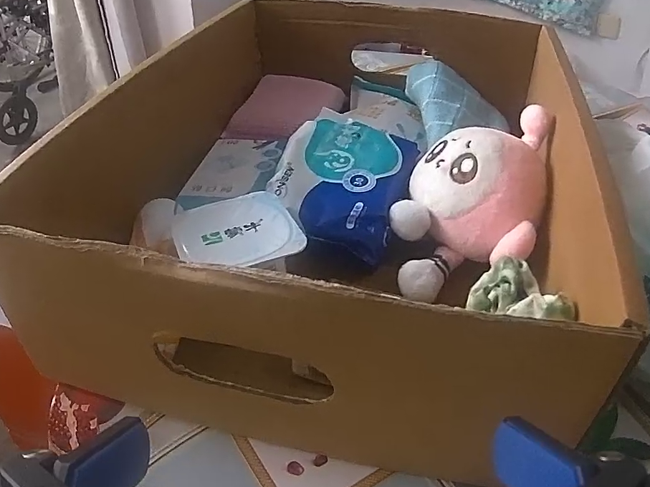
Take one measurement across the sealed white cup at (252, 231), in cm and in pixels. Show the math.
Real size ≈ 6.4 cm
Edge pixels: (176, 249), (297, 222)
Size in pixels = √((297 − 176)² + (249 − 222)²) = 124 px
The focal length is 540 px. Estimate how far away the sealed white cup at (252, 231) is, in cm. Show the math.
Distance = focal length × real size / size in pixels = 540 × 6.4 / 124 = 27.9 cm
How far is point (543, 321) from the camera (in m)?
0.165
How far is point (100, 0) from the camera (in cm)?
136.9
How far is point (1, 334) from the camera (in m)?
0.399
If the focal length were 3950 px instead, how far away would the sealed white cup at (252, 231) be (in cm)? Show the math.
Distance = focal length × real size / size in pixels = 3950 × 6.4 / 124 = 203.9 cm
